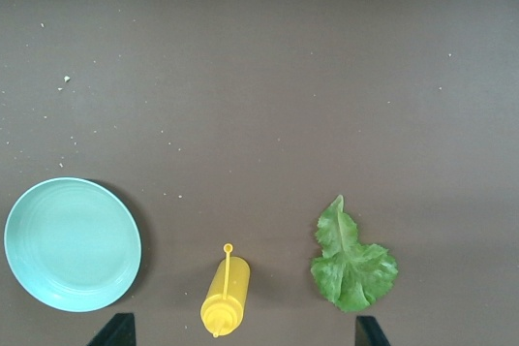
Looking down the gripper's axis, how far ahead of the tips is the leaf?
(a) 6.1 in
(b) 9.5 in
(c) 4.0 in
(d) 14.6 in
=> (d) 14.6 in
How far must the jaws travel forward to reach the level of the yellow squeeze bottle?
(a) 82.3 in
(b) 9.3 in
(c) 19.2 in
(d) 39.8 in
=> (b) 9.3 in
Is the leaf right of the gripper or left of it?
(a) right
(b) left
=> (a) right
